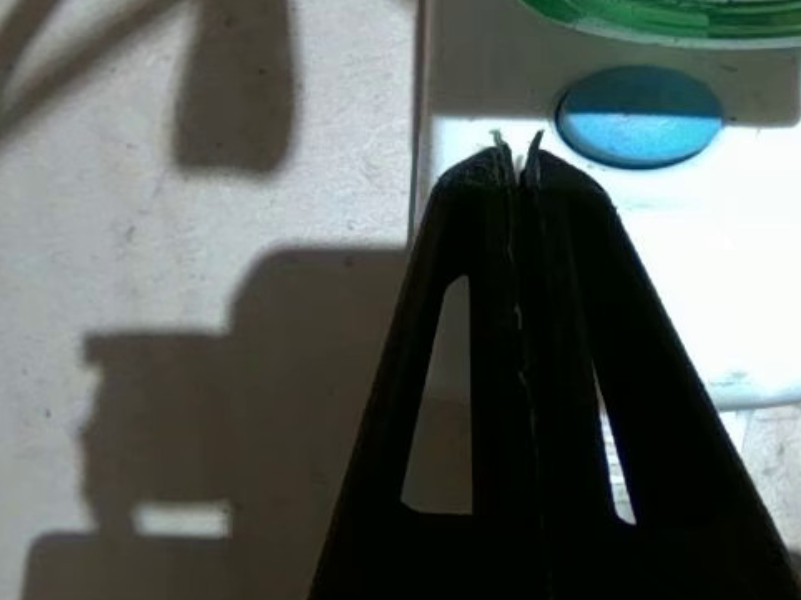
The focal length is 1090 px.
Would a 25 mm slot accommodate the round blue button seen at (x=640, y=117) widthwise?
Yes.
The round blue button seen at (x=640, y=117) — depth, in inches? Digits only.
5.7
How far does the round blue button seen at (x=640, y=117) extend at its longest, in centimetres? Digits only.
2.3
